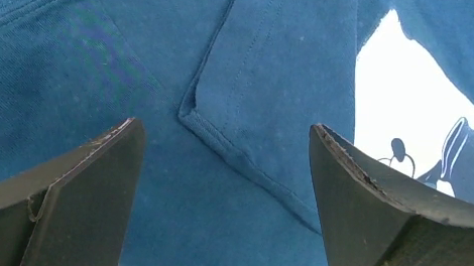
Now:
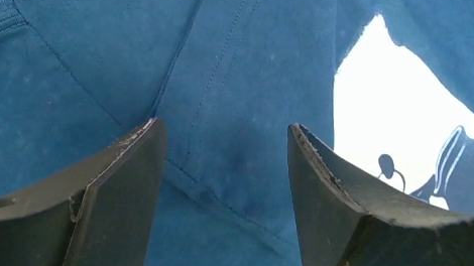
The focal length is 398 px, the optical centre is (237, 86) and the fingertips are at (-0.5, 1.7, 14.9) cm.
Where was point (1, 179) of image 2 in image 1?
[56, 133]
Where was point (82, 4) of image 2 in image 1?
out of view
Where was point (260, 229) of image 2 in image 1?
[290, 194]
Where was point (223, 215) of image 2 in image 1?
[256, 179]
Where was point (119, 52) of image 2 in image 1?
[168, 23]
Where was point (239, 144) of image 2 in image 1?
[271, 116]
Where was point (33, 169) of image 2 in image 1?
[85, 127]
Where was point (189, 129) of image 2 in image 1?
[227, 99]
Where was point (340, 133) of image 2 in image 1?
[359, 111]
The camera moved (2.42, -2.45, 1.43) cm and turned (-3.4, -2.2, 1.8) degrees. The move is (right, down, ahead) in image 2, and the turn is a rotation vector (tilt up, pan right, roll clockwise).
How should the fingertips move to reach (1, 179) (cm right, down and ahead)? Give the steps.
In image 1: (56, 133)
Lens distortion: small
Corrected for the turn = (56, 133) rotated by (3.4, 2.2, -1.8) degrees = (76, 114)
Disparity in x = 76 - 1 = 75 px
Pixels from centre = 76 - 237 = -161 px
Depth = (focal length * move right - pixels from centre * move ahead) / disparity = (398 * 2.42 - (-161) * 1.43) / 75 = (963.16 - (-230.23)) / 75 = 1193.39 / 75 = 15.9 cm
Right of the camera ~ -9.6 cm
Down from the camera ~ 3.8 cm
From the fingertips = (right, down, depth) - fingertips = (-9.6, 3.8, 15.9) - (-0.5, 1.7, 14.9) = (-9.1, 2.1, 1.0) cm
Would closing now pinch that exact spot? no
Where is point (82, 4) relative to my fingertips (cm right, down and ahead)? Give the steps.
In image 1: out of view, so can't triangulate
Depth by eye ~ 16.1 cm
Right of the camera = (x - centre x) * depth / focal length = (82 - 237) * 16.1 / 398 = -6.3 cm
Down from the camera = (y - centre y) * depth / focal length = (4 - 86) * 16.1 / 398 = -3.3 cm
From the fingertips = (right, down, depth) - fingertips = (-6.3, -3.3, 16.1) - (-0.5, 1.7, 14.9) = (-5.8, -5.0, 1.2) cm
Would closing now pinch that exact spot? no
